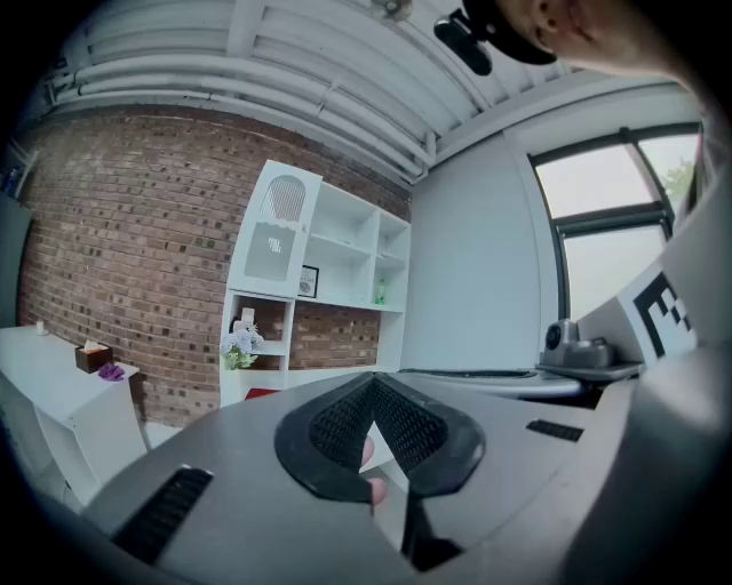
Operator: How far into the scene is the green bottle seen at (381, 294), counting from the camera in centimetres? Leave out the unit.
Robot: 124.9
Operator: How far into the scene is the cabinet door seen at (279, 234), counting from the camera in centimetres? Leave out the unit.
Robot: 69.7
Operator: How far into the scene is the spot at pixel (462, 267), counting from the camera in centimetres? Leave out the unit.
Robot: 117.9
Operator: How far into the scene is the spot at pixel (245, 237), counting from the camera in centimetres? Leave out the unit.
Robot: 61.4
Operator: How far into the scene is the spot at pixel (514, 235), counting from the camera in centimetres? Leave out the unit.
Robot: 91.5
Operator: How far into the scene is the spot at pixel (435, 277), counting from the camera in centimetres? Leave out the unit.
Robot: 134.9
Operator: Range to the spot at pixel (358, 215) in centimetres? Leave out the unit.
Robot: 111.3
Operator: how far between the green bottle seen at (381, 294) and the cabinet door seen at (279, 234)
I need it in centimetres. Leave out the unit.
Robot: 78.6
